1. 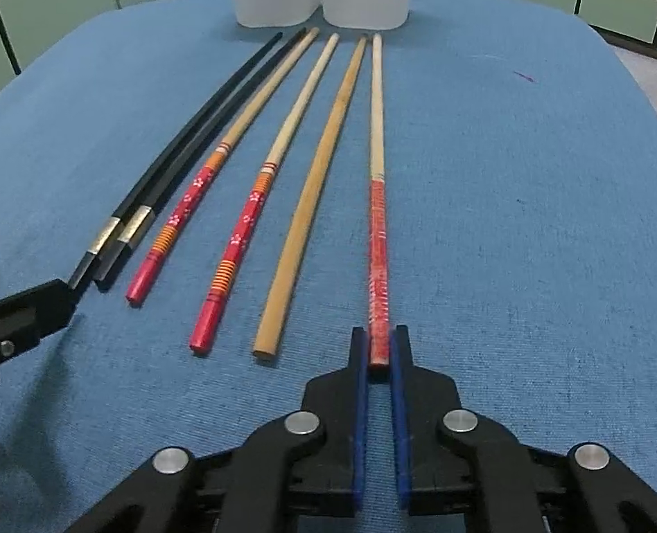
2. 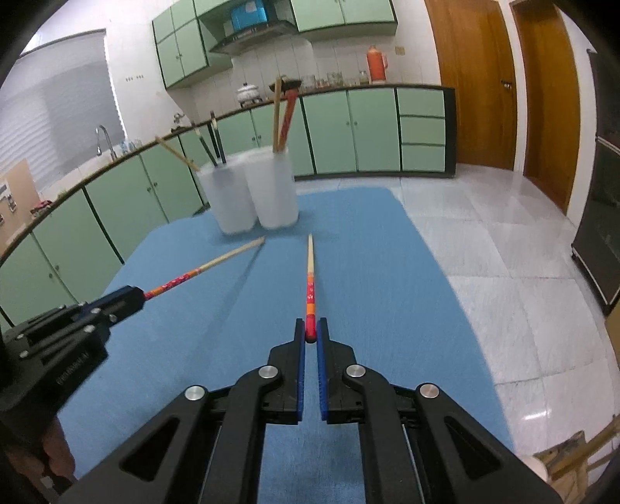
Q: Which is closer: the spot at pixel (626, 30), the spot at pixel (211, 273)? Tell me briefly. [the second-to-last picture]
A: Looks like the spot at pixel (211, 273).
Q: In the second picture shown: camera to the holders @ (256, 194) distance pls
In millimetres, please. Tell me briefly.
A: About 347 mm.
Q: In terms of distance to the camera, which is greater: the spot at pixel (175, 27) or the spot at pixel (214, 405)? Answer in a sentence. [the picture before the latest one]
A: The spot at pixel (175, 27) is deeper.
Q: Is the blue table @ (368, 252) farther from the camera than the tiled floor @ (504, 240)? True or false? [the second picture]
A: false
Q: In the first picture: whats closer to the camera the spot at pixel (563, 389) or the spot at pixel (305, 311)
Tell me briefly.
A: The spot at pixel (563, 389), I think.
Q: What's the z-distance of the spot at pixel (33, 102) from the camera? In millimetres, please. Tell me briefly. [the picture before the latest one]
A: Around 278 mm.
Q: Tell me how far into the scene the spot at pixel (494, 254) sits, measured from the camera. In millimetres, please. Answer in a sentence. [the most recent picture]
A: The spot at pixel (494, 254) sits about 908 mm away.
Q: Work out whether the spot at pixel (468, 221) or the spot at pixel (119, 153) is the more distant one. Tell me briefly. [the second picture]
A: Farther: the spot at pixel (119, 153)
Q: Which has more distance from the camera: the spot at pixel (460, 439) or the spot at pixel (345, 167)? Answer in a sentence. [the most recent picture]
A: The spot at pixel (345, 167) is further away.
